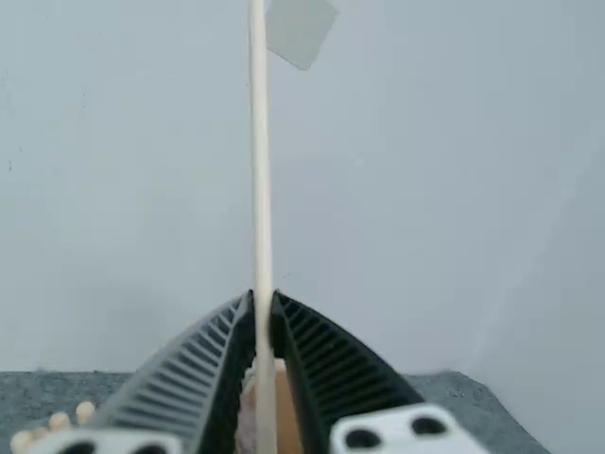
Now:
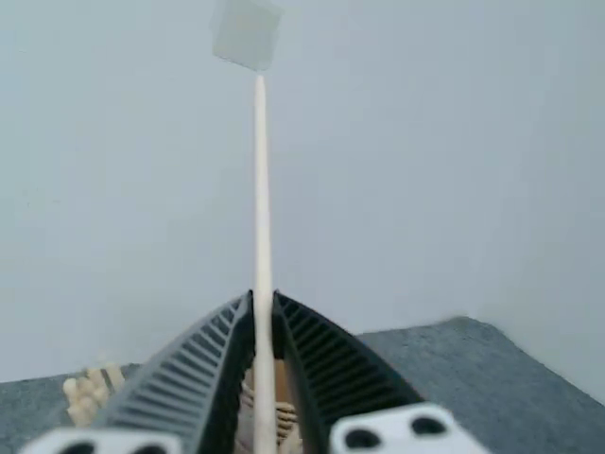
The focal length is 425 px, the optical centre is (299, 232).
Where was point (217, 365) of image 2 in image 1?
on the gripper
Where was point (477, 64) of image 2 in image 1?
[532, 93]
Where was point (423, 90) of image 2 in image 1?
[472, 108]
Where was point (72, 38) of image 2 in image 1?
out of view
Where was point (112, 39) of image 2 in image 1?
out of view
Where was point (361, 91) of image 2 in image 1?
[408, 95]
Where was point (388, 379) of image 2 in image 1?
on the gripper
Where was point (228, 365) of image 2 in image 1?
on the gripper
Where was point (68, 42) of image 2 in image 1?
out of view
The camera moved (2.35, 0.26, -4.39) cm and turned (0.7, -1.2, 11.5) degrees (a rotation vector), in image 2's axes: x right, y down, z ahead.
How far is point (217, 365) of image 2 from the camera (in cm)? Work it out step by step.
In image 1: it moves with the camera, so can't triangulate
Depth ≈ 9.5 cm
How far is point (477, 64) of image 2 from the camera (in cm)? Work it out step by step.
In image 1: (532, 93)
Lens distortion: small
Without the rotation = (532, 93) rotated by (-0.7, 1.2, -11.5) degrees = (510, 52)
Disparity in x = 510 − 477 = 33 px
Pixels from centre = 510 − 299 = 211 px
Depth = (focal length × move right − pixels from centre × move ahead) ÷ disparity = (425 × 2.35 − 211 × (-4.39)) ÷ 33 = (998.75 − (-926.29)) ÷ 33 = 1925.04 ÷ 33 = 58.3 cm
